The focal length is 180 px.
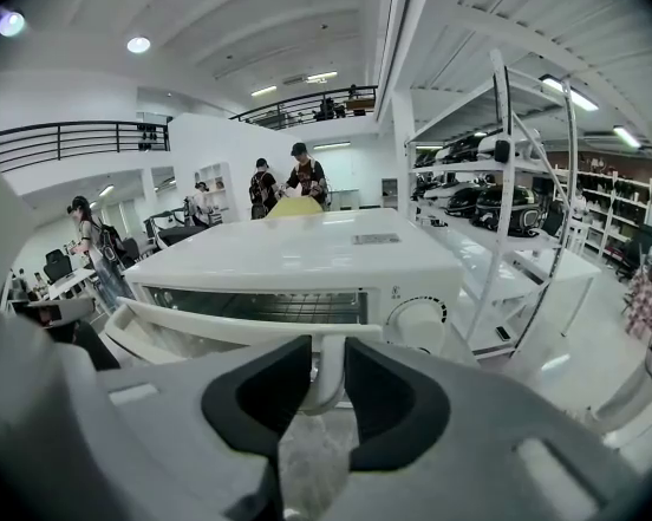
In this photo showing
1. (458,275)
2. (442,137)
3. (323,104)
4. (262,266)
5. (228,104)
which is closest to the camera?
(458,275)

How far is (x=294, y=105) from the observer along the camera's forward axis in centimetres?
387.9

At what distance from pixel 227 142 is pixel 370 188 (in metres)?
3.797

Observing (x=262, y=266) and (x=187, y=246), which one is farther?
(x=187, y=246)

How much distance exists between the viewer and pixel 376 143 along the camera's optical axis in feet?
13.680

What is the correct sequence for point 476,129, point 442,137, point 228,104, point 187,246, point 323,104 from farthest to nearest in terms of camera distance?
point 228,104 > point 323,104 > point 442,137 > point 476,129 > point 187,246

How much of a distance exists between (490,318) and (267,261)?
1.919 meters

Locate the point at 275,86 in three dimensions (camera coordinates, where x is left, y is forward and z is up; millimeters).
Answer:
(1819, 4579, 6063)

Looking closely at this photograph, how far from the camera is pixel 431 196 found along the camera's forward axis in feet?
5.649

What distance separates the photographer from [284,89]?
4.602 meters

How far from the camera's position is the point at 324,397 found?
3.62 inches

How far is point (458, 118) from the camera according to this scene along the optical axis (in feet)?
3.090

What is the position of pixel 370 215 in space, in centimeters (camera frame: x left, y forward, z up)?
(-7.0, 27.3, 7.1)

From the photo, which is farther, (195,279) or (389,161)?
(389,161)

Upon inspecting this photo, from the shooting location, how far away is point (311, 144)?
4.414 m

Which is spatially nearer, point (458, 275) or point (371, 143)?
point (458, 275)

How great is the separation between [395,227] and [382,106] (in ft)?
13.136

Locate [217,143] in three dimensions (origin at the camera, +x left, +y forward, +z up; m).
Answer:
(2.426, 3.172, 2.564)

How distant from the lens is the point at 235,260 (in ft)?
0.543

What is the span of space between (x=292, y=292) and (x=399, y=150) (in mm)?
2735

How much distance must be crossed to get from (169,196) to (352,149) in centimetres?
525.5

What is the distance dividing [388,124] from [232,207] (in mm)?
4037

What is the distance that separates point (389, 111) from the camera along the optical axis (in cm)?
254.6
